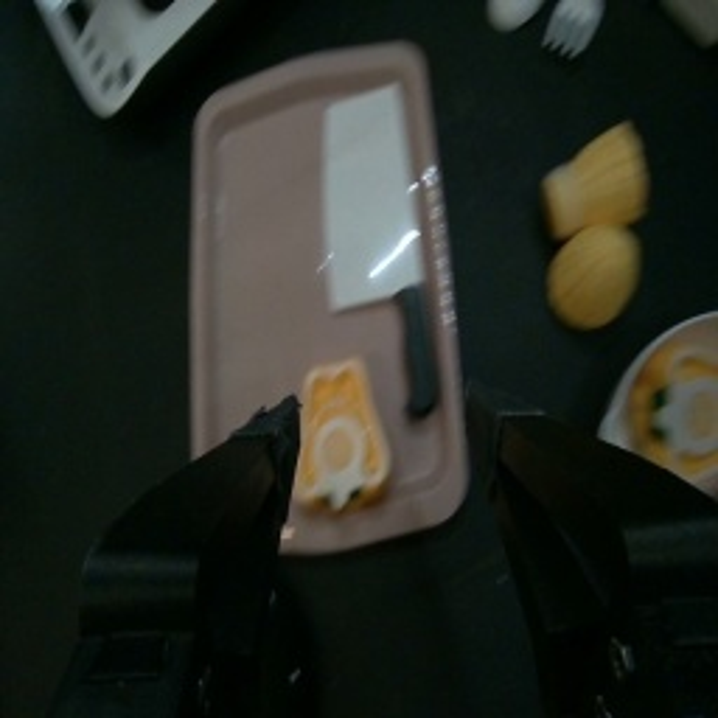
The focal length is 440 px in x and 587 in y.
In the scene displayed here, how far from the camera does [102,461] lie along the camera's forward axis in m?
0.270

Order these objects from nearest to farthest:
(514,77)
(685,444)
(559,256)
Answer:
(685,444) < (559,256) < (514,77)

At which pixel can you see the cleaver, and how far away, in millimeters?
[374,214], 273 millimeters

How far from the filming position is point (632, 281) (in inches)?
8.75

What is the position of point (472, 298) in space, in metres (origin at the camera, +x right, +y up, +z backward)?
(0.065, 0.026, -0.251)

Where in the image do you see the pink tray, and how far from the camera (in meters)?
(253, 253), 0.283 meters

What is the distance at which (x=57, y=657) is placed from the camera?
0.813 feet

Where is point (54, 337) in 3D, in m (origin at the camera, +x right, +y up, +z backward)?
(-0.208, 0.011, -0.298)

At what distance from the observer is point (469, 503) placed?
0.740 feet

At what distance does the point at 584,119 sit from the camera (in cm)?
26.4

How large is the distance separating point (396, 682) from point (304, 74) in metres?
0.279

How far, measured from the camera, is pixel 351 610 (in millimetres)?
224

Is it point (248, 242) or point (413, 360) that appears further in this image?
point (248, 242)

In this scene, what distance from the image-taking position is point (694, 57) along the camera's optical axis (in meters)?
0.261

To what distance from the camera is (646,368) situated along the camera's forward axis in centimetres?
21.1

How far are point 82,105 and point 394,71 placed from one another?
0.251 meters

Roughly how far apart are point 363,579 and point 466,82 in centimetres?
23.7

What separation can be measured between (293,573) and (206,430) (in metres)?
0.081

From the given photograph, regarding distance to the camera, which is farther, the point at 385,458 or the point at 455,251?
the point at 455,251
